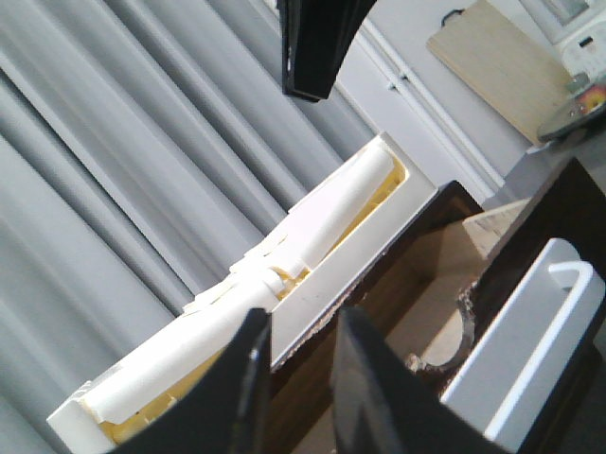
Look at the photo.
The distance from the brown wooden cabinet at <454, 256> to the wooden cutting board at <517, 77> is 963 millimetres.
